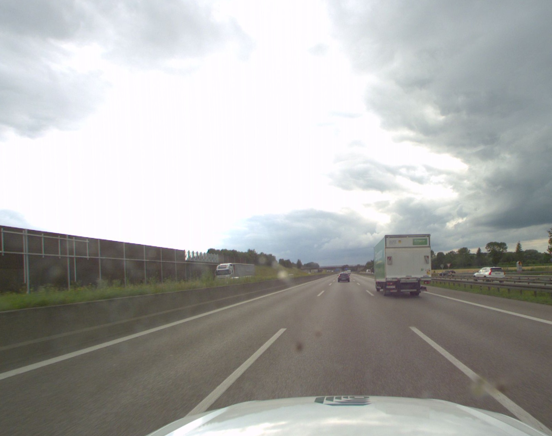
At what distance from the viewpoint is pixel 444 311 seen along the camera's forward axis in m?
10.9

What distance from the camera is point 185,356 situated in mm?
6325

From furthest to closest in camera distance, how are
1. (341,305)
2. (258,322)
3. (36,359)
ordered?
(341,305)
(258,322)
(36,359)

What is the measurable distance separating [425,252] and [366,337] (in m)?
10.6

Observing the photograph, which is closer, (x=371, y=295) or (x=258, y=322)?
(x=258, y=322)

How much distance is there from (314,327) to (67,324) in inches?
221

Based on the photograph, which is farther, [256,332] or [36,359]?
[256,332]

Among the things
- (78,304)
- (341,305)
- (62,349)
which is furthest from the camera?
(341,305)

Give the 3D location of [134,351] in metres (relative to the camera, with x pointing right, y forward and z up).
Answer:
(-2.75, 7.02, -2.67)

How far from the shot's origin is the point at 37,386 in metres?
5.06

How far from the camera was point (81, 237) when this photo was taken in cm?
4637

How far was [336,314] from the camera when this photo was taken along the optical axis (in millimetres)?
11401

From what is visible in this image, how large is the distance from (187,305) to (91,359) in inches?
272

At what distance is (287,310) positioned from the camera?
43.3ft

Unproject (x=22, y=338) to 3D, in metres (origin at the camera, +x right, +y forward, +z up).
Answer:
(-4.63, 7.00, -2.28)

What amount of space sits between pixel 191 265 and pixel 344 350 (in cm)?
7091

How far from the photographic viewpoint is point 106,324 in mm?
9129

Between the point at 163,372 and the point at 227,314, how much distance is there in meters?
7.29

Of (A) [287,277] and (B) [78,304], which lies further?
(A) [287,277]

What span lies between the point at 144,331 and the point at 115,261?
151ft

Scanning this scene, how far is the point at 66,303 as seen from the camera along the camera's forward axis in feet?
27.7

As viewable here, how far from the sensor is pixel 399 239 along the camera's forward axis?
1653 cm

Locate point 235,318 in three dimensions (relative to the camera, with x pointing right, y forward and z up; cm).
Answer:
(-131, 1144, -338)
